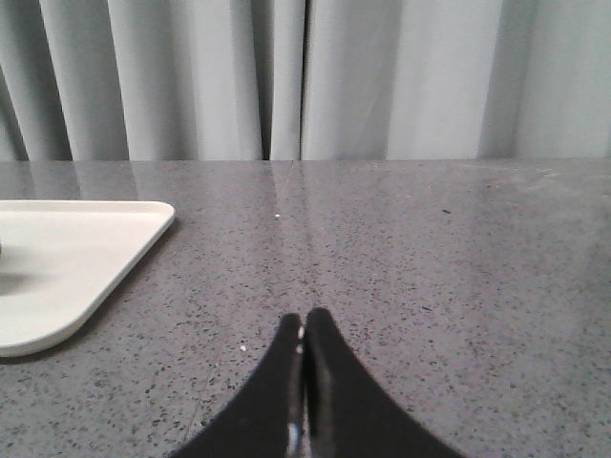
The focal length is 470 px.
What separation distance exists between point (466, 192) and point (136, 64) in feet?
1.44

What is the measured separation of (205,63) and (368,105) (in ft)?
0.72

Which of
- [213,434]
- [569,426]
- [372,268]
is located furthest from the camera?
[372,268]

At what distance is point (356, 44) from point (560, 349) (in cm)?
44.7

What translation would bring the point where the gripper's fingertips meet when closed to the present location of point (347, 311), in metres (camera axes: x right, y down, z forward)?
(0.025, 0.028, 0.183)

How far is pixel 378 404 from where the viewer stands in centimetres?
7.3

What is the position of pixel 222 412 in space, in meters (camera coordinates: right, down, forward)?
(-0.012, 0.030, 0.073)

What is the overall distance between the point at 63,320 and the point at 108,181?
30.7cm

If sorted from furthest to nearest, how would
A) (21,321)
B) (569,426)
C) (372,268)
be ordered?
(372,268) > (21,321) > (569,426)

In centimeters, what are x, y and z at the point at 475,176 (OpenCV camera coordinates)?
(20.1, -4.8, 54.8)

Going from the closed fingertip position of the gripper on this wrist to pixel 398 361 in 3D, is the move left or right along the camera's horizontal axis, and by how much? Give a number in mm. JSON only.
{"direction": "right", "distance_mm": 49}

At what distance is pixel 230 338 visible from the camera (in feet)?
0.91

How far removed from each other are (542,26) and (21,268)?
0.63m

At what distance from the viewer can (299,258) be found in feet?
1.21

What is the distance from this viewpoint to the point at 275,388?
0.258 feet

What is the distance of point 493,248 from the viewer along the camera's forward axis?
0.38m

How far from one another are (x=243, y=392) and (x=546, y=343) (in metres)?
0.24

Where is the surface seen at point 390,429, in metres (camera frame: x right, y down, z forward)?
(0.012, 0.030, 0.066)

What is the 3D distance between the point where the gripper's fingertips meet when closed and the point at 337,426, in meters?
0.05

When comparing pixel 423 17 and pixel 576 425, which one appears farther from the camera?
pixel 423 17

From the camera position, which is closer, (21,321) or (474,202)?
(21,321)

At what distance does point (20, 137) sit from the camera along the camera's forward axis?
682mm

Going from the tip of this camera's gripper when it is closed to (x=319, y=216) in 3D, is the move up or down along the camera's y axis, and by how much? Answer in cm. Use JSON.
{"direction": "up", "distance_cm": 3.4}

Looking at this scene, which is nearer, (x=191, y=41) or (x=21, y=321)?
(x=21, y=321)

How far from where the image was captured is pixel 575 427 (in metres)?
0.21

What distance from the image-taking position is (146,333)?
0.28m

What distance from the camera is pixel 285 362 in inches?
3.45
